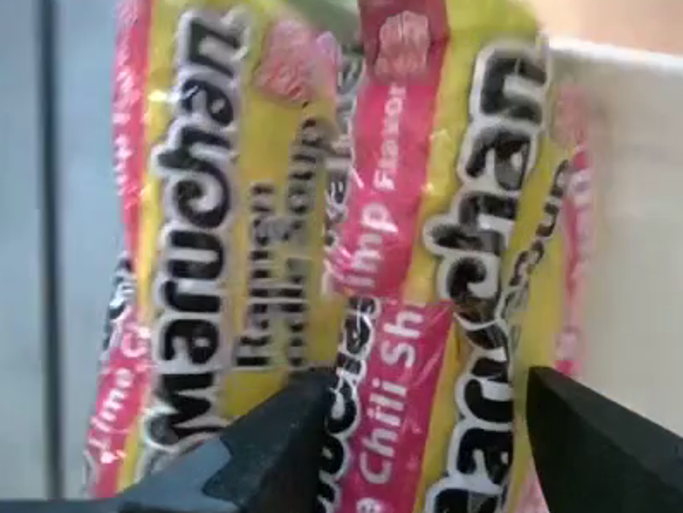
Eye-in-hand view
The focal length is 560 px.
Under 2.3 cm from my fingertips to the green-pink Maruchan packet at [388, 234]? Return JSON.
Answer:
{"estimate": false}
